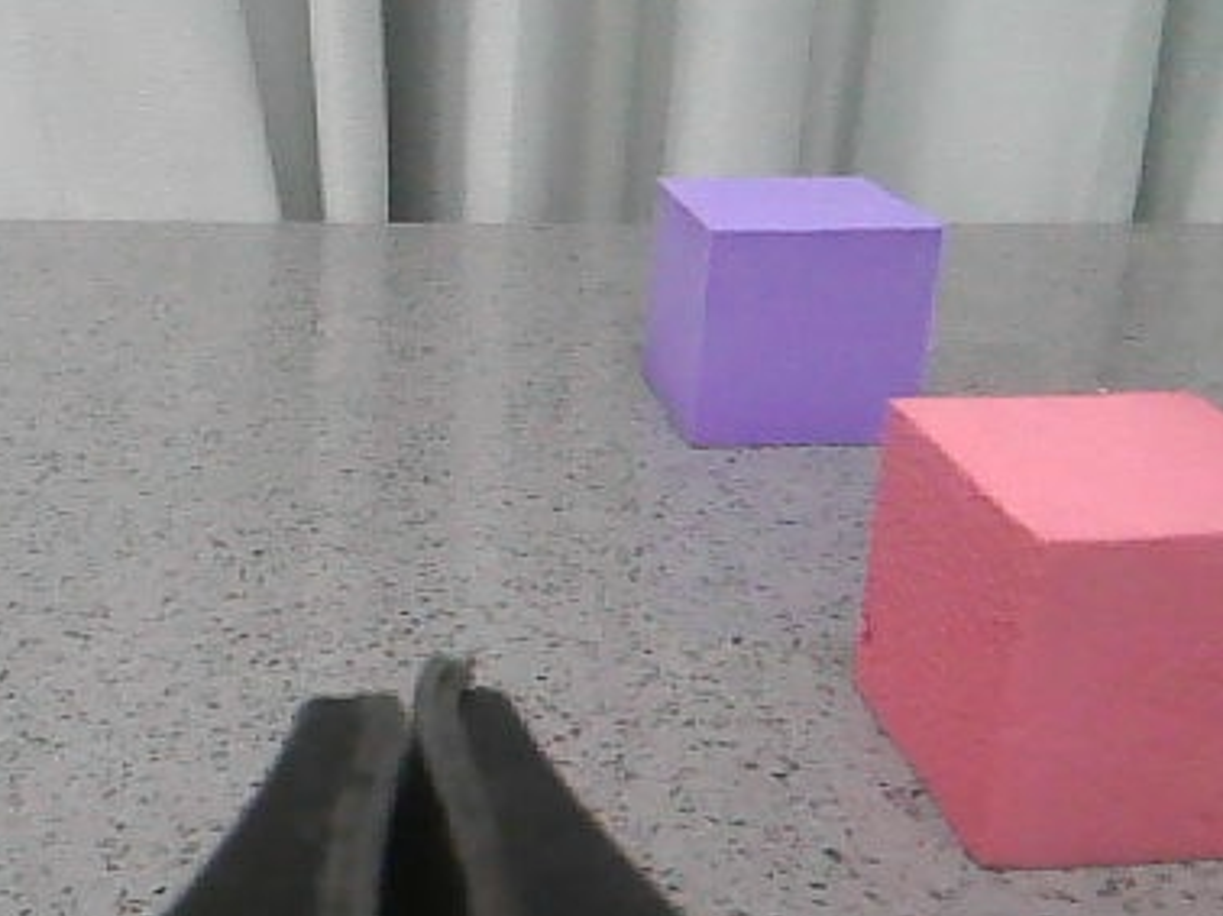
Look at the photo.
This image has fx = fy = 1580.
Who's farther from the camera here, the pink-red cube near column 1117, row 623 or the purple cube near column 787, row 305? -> The purple cube
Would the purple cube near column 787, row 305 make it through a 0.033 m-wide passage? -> No
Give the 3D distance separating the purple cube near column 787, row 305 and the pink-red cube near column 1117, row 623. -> 0.180 m
